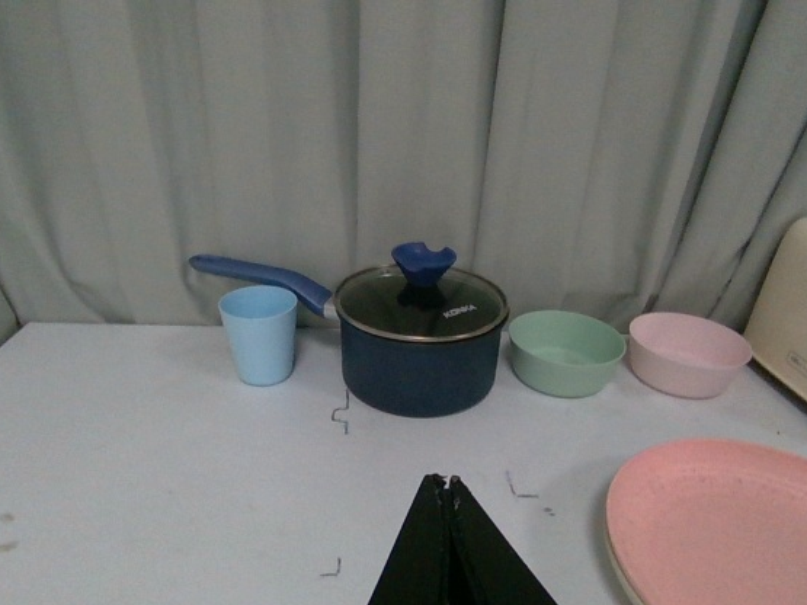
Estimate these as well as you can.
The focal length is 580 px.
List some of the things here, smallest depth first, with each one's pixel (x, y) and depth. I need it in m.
- light blue cup: [259, 322], 0.544 m
- dark blue saucepan: [356, 352], 0.546 m
- green bowl: [554, 352], 0.652 m
- pink bowl: [676, 354], 0.652 m

